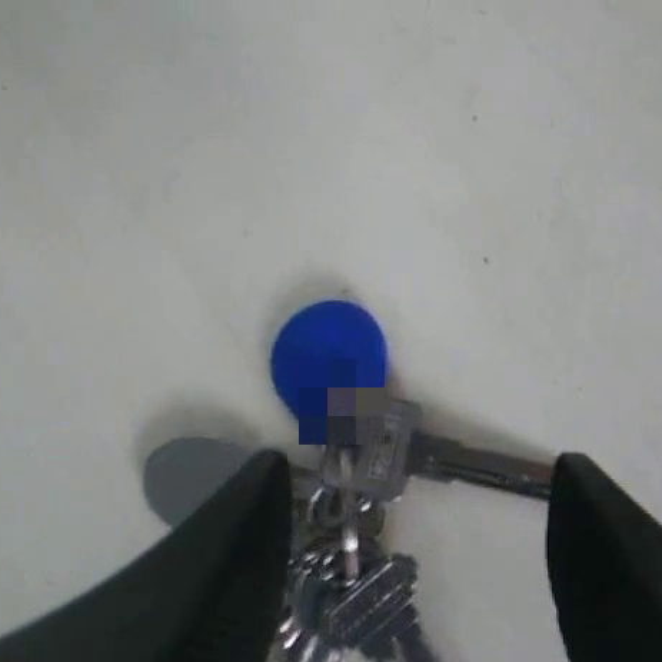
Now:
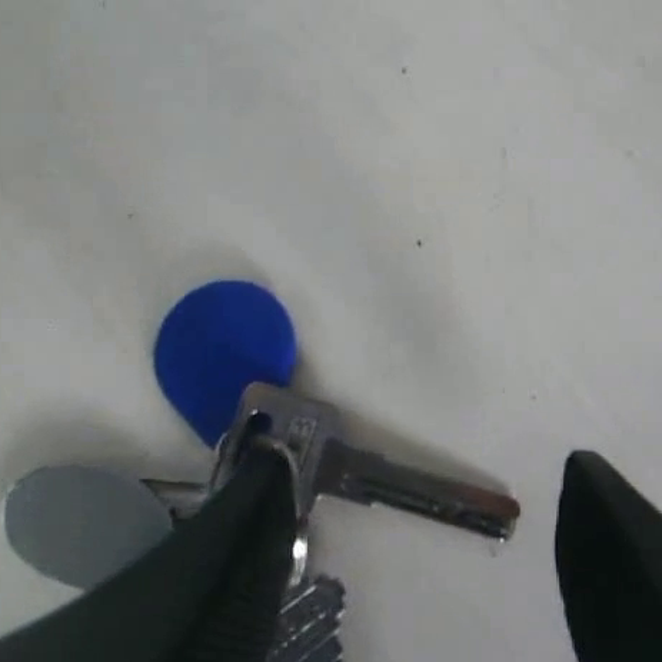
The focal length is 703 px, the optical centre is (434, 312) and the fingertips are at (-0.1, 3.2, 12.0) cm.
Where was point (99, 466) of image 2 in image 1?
[220, 438]
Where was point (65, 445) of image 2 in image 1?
[193, 422]
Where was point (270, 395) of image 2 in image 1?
[364, 398]
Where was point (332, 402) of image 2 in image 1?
[417, 400]
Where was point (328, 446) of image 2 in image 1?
[413, 437]
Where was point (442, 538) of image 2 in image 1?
[510, 507]
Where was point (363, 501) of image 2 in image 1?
[445, 479]
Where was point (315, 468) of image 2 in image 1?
[404, 454]
